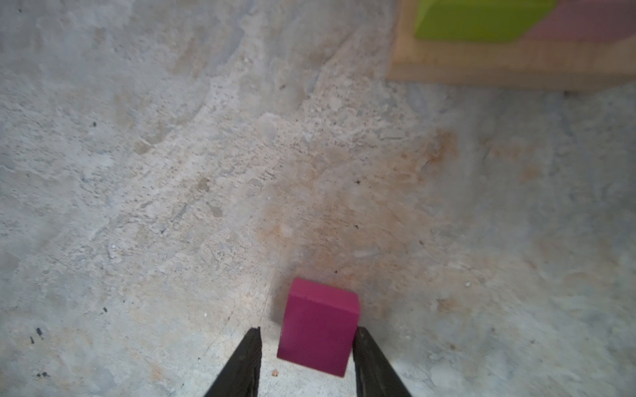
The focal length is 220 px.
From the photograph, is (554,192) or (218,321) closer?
(554,192)

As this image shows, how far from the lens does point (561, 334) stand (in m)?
0.093

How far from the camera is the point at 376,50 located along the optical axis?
0.287 ft

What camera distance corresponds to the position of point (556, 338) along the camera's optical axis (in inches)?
3.68

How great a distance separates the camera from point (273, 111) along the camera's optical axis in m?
0.097

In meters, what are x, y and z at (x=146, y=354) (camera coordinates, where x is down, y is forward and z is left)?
(0.073, 0.124, 0.089)

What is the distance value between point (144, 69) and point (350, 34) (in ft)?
0.304

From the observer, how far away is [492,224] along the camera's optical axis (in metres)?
0.091

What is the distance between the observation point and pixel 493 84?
0.082 meters

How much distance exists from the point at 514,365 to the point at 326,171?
0.115m

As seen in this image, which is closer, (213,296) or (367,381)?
(367,381)

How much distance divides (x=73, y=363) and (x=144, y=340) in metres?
0.054

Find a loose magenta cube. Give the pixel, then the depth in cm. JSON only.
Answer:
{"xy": [320, 327], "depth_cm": 9.2}

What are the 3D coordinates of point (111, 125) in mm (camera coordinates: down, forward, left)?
(-40, 108, 95)

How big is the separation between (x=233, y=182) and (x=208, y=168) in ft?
0.044

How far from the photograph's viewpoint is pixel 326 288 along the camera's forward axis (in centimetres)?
10.0

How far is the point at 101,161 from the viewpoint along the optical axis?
11.2 centimetres
